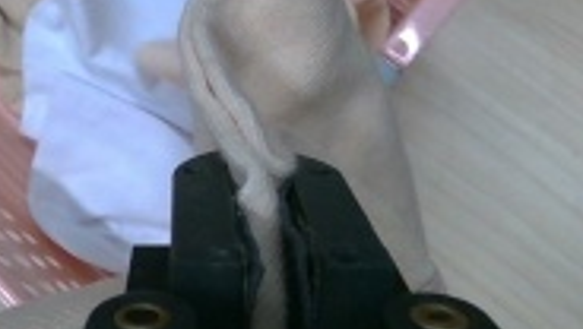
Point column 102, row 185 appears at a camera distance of 29.5 cm.
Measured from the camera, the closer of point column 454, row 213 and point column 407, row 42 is point column 407, row 42.
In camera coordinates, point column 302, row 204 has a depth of 9.1 cm.
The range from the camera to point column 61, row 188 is 29.5 cm.
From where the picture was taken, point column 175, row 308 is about 7.1 cm away.
